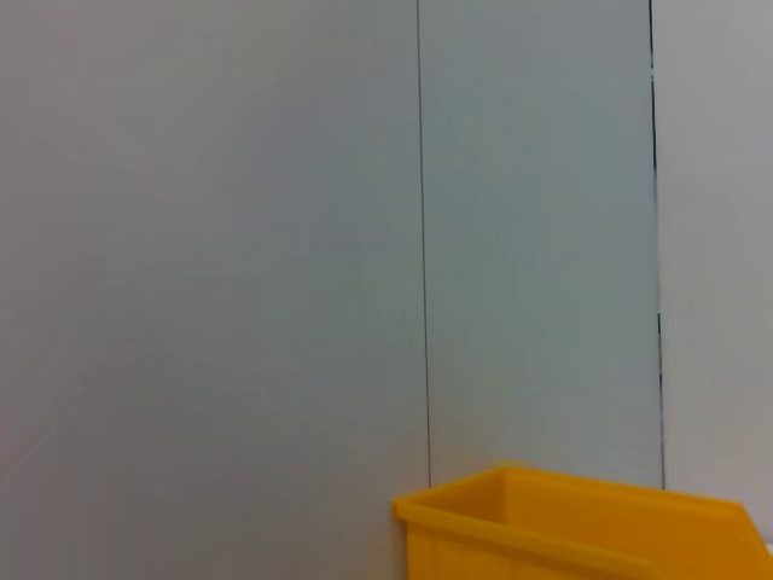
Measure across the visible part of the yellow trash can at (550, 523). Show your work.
Real size ≈ 23.0 cm
Endpoints: (399, 523), (753, 523)
Size in the image = 753 − 399 = 354 px
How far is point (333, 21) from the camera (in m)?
0.48
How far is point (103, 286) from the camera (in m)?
0.36
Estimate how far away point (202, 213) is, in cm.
40.5
